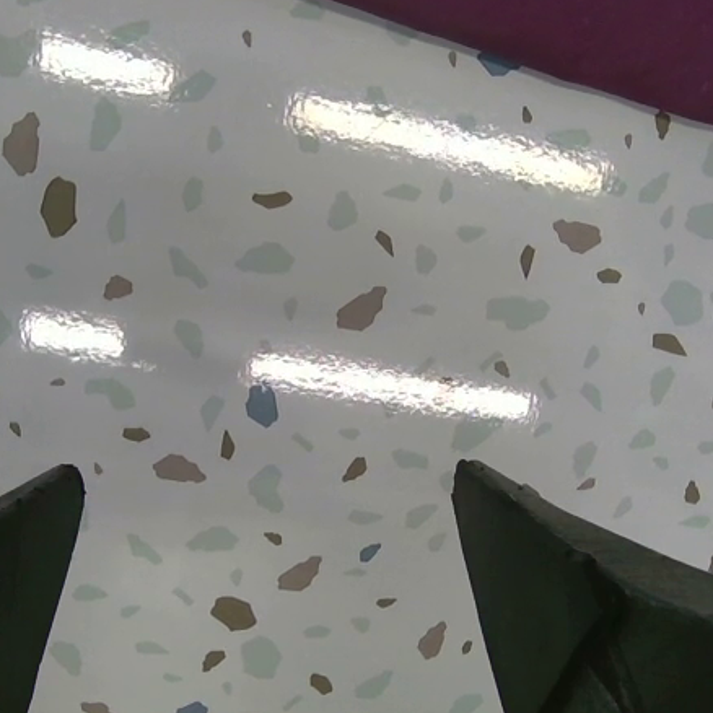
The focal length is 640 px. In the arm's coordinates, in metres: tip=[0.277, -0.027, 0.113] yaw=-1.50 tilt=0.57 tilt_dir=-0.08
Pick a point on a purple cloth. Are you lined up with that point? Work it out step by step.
Purple cloth: pixel (710, 46)
Where the gripper would land: (254, 356)
Gap right in the image ≈ 0.163 m
Gap up in the image ≈ 0.113 m
Image right, in the arm's axes = (cos(yaw), sin(yaw)) = (cos(-1.50), sin(-1.50)) = (0.071, -0.997)
Image up, in the arm's axes = (-sin(yaw), cos(yaw)) = (0.997, 0.071)
Move = gap right · image right + gap up · image up = 0.163 · (0.071, -0.997) + 0.113 · (0.997, 0.071) = (0.124, -0.154) m
New position = tip + move = (0.277, -0.027) + (0.124, -0.154) = (0.401, -0.181) m
Length of the move = √(0.124² + (-0.154)²) = 0.198 m
Lined up (within 0.02 m)? 0.198 ≥ 0.02, so no
